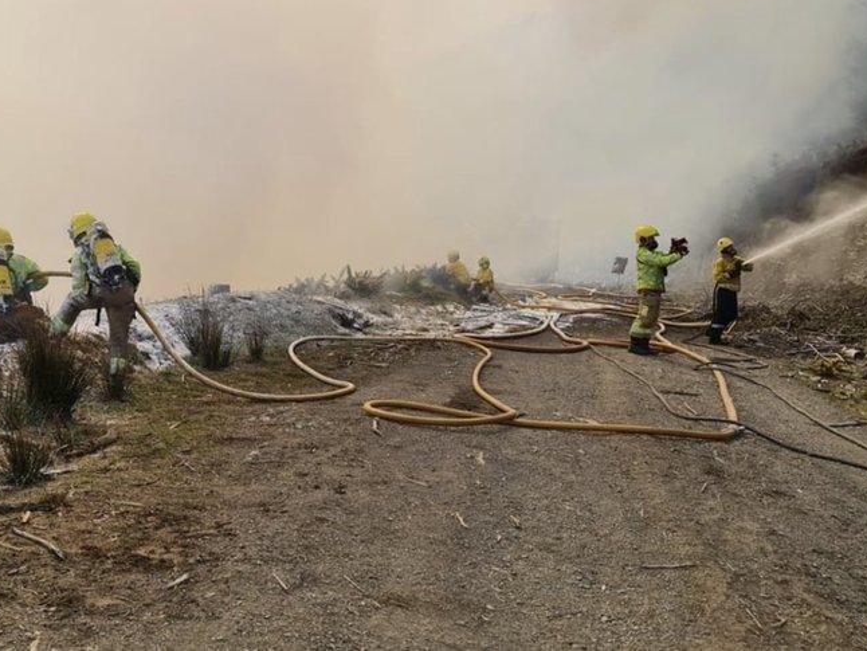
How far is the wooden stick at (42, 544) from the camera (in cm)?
413.1
